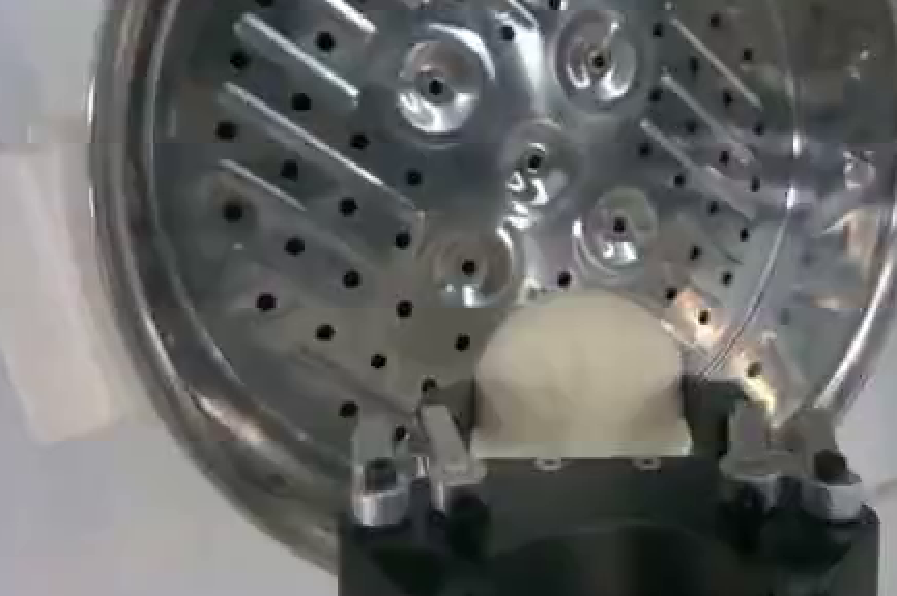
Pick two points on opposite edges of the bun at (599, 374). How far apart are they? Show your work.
True size ≈ 6.3 cm
Opposite edges: (475, 377), (680, 373)
Size in the image = sqrt((680 - 475)^2 + (377 - 373)^2) = 205 px
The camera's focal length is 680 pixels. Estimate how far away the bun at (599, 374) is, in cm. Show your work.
Distance = focal length * true size / size in the image = 680 * 6.3 / 205 = 20.9 cm
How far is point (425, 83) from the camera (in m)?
0.259
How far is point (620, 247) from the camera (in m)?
0.307
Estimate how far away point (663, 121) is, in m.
0.306
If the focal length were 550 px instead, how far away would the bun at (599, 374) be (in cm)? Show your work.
Distance = focal length * true size / size in the image = 550 * 6.3 / 205 = 16.9 cm
